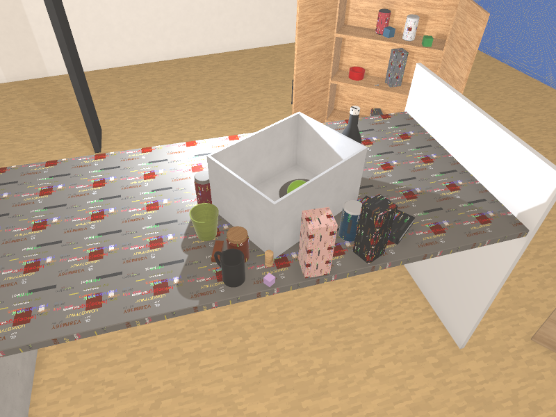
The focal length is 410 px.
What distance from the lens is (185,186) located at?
1480 millimetres

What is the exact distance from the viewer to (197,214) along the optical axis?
4.205 ft

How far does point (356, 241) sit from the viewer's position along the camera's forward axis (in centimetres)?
122.7

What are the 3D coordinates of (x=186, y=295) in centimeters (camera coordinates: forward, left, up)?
(113.2, 25.1, -23.9)

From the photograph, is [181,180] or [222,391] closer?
[181,180]

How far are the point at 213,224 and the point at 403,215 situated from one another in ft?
2.02

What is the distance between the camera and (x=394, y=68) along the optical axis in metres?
2.38

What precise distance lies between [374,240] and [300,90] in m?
1.46

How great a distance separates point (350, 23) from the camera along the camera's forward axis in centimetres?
243.5

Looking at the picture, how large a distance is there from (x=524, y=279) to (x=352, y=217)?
1437 mm

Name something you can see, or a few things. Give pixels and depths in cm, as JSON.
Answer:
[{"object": "jar", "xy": [202, 187], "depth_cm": 132.8}, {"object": "can", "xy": [349, 220], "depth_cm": 123.1}, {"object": "box", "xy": [374, 228], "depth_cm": 113.7}]

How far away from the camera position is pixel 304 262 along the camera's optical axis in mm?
1152

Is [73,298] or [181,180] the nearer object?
[73,298]

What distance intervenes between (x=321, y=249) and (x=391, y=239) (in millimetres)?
298

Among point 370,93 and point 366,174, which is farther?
point 370,93

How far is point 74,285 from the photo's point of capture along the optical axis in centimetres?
114.9

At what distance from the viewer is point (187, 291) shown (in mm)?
1143

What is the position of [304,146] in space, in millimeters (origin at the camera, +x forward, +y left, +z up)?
(1509, -95, 225)
